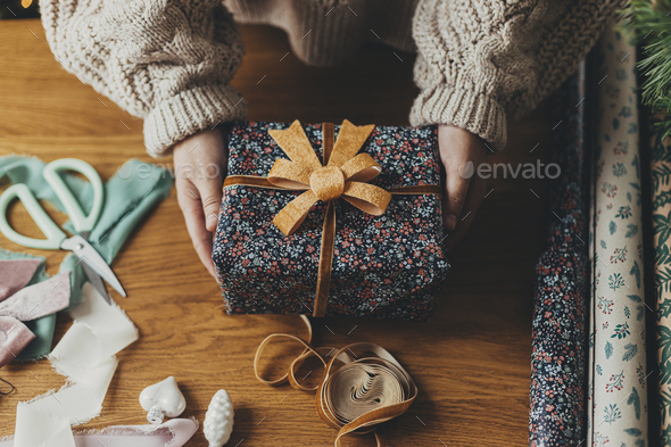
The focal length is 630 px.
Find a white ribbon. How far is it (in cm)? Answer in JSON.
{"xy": [79, 372], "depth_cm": 66.3}
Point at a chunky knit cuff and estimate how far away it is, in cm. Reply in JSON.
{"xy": [190, 115], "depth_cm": 65.1}
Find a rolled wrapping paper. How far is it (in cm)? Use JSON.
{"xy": [618, 254], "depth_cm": 67.0}
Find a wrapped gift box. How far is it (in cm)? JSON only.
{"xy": [356, 236], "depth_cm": 60.8}
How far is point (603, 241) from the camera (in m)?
0.684
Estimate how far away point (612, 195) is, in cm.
70.6
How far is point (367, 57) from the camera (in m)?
0.882
